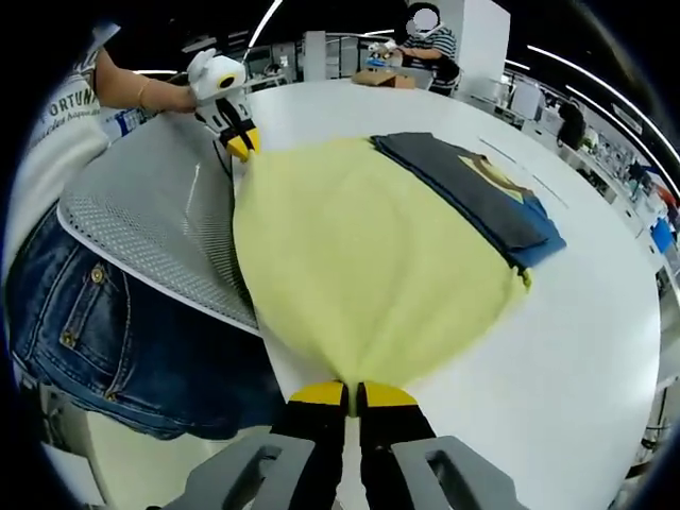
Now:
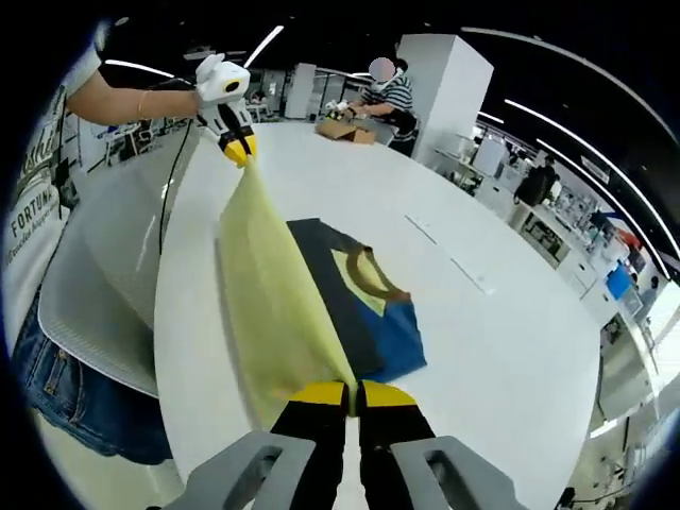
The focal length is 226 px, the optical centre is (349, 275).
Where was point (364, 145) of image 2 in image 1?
[406, 89]
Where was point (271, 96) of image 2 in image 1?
[285, 67]
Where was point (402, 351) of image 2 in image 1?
[529, 239]
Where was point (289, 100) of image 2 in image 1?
[306, 67]
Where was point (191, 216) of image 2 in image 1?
hidden
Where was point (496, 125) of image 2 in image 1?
[524, 73]
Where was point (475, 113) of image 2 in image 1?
[502, 60]
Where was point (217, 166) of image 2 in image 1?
[267, 113]
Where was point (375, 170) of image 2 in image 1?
[430, 106]
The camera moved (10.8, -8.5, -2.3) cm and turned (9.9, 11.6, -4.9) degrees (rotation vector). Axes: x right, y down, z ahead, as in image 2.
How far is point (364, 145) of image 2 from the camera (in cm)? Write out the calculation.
Match in image 1: (406, 89)
Lens distortion: too large to triangulate
Estimated depth ≈ 117.7 cm
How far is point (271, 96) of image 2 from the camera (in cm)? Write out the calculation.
Match in image 1: (285, 67)
Lens distortion: too large to triangulate
Estimated depth ≈ 410.9 cm
